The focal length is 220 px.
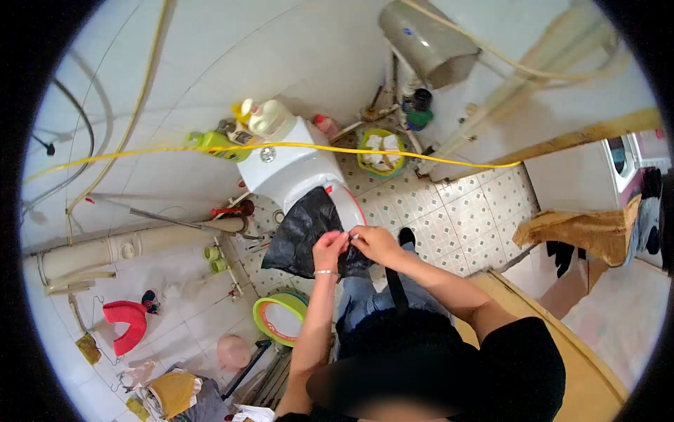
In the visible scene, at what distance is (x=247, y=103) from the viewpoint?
0.492 meters

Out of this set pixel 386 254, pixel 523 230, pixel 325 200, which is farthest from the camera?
pixel 523 230

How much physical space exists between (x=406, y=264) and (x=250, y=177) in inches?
27.93

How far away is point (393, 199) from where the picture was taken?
1.335 meters

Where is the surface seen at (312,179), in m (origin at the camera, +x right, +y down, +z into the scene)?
(-0.171, -0.202, 1.003)

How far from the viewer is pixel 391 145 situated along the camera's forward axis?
104.9 centimetres

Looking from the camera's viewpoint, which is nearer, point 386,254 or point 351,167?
point 386,254

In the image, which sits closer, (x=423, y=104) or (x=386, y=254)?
(x=386, y=254)

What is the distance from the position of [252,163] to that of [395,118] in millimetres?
959

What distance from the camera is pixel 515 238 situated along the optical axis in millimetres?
1216

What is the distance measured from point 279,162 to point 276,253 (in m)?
0.373

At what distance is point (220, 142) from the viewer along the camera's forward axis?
2.024 ft

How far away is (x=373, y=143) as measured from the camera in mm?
1071

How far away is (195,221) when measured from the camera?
3.413ft

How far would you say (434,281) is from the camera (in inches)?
15.02

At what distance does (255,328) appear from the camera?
130.8 centimetres

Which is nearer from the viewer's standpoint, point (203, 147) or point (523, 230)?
point (203, 147)

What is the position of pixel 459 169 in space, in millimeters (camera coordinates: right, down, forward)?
(614, -294, 1058)

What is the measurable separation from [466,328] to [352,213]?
69.3cm

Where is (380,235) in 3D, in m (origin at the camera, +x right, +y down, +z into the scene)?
(0.065, 0.027, 0.438)

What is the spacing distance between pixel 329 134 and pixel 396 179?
0.516m

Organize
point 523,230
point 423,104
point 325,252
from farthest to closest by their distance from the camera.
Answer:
1. point 523,230
2. point 423,104
3. point 325,252

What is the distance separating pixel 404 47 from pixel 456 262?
1304mm
